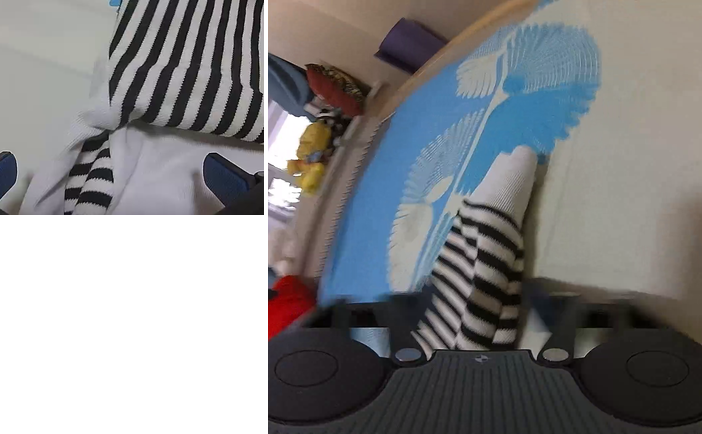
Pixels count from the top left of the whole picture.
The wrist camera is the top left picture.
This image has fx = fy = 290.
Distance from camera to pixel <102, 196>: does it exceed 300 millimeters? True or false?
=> false
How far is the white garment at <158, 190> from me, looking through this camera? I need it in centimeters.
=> 19.0
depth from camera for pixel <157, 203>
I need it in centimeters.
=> 18.7
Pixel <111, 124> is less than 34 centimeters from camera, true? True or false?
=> true
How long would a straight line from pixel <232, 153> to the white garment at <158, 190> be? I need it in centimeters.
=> 5.7
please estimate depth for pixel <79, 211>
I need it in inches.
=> 6.0
